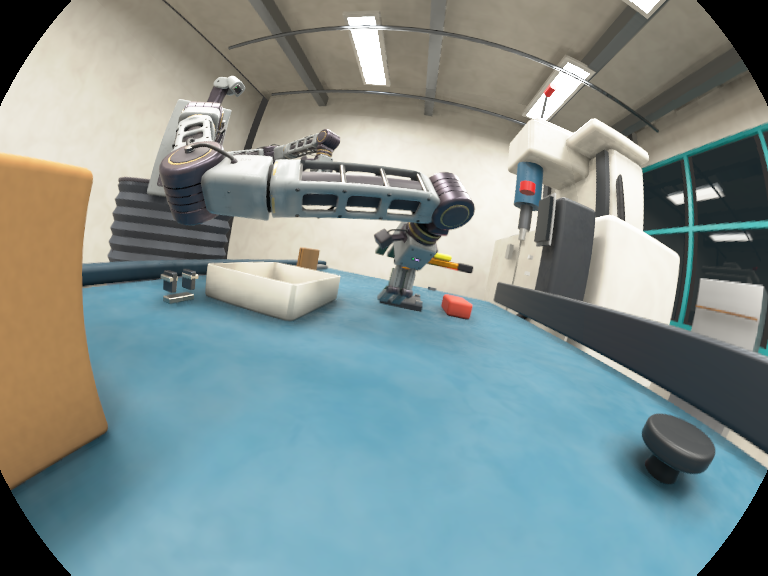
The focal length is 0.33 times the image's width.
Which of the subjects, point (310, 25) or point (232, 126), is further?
point (232, 126)

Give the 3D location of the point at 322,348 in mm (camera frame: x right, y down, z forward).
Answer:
(-64, 62, 254)

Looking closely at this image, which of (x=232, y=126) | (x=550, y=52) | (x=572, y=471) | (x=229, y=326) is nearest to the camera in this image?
(x=572, y=471)

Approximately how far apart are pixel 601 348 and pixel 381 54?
4.498 m

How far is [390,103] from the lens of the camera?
15.001 ft

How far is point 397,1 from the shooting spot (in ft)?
6.253

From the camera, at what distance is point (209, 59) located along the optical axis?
2693 millimetres

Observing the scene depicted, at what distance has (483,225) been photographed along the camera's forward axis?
4.664m

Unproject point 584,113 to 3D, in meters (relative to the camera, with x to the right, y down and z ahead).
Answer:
(3.818, -3.323, 2.986)

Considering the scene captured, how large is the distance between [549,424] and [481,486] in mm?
108

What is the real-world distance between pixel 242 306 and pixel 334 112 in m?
5.966

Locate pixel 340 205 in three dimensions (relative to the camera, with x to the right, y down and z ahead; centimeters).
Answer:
(-5.8, -11.0, 32.5)

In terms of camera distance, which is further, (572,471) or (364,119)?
(364,119)

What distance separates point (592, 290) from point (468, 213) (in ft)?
4.193

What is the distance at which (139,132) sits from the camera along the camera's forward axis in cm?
215.2

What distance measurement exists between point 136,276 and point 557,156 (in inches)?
101.60

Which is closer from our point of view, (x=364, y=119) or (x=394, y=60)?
(x=394, y=60)

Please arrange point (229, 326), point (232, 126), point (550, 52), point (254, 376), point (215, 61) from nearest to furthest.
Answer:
point (254, 376) < point (229, 326) < point (550, 52) < point (215, 61) < point (232, 126)

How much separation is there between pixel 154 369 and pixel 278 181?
0.801 ft

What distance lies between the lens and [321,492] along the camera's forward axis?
0.278 ft

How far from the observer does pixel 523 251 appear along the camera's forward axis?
1.997 meters

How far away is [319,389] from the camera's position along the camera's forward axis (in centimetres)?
17.5

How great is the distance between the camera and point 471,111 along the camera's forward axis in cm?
441.6
